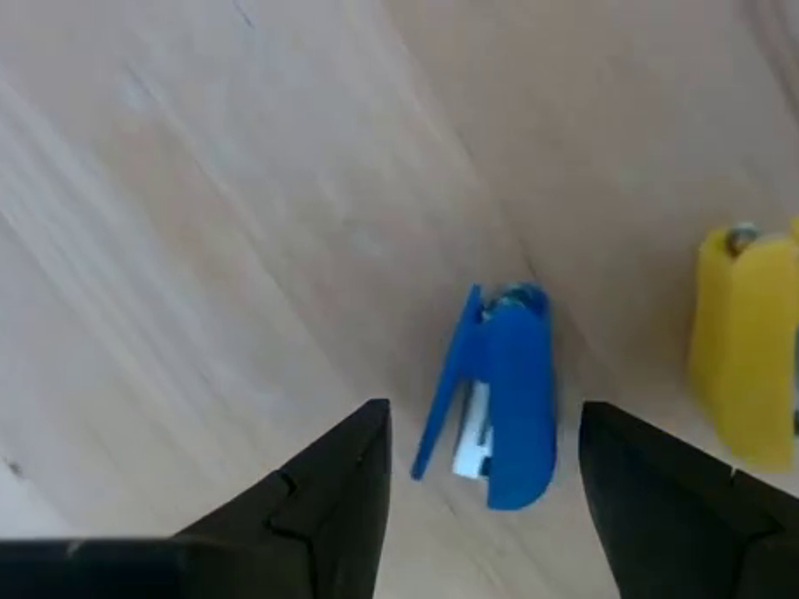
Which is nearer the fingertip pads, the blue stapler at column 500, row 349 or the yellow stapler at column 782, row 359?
The blue stapler.

